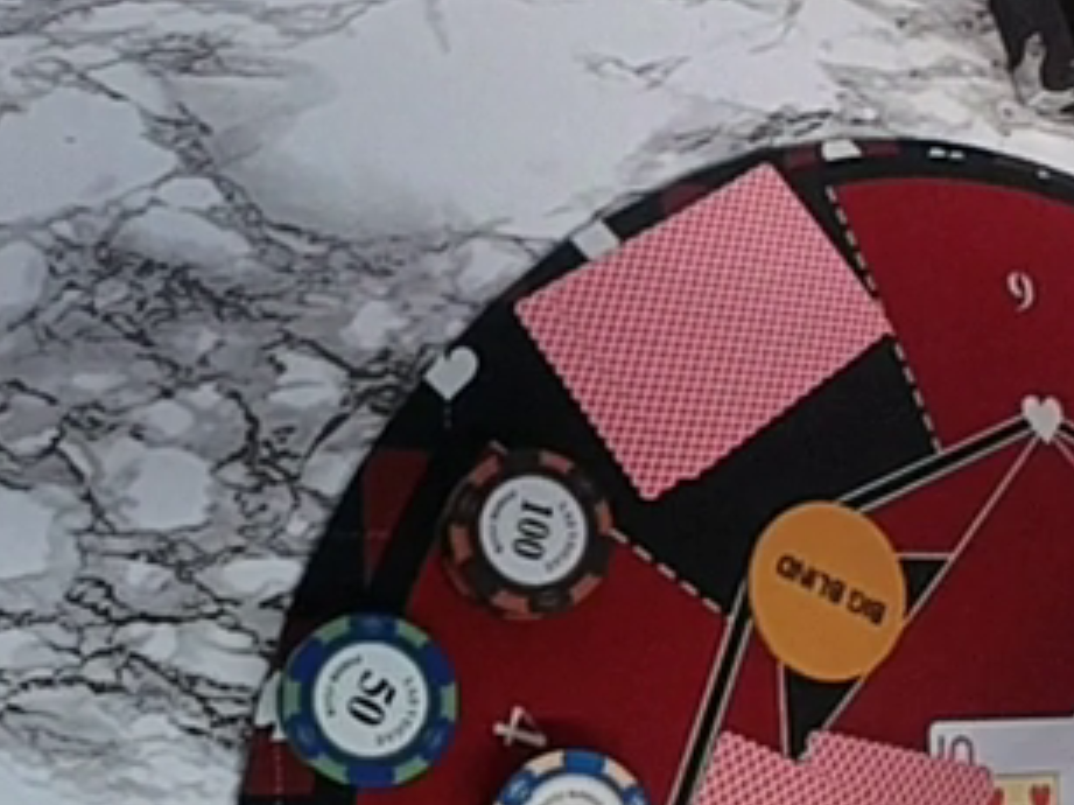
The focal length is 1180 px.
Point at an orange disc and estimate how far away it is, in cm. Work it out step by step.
Pixel: (823, 565)
Endpoints: (827, 505), (827, 680)
Size in pixels = 680 - 505 = 175 px
True size ≈ 4.8 cm
Distance = focal length · true size / size in pixels = 1180 · 4.8 / 175 = 32.4 cm
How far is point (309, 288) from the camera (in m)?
0.30
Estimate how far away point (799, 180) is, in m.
0.34
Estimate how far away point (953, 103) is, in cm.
37.2
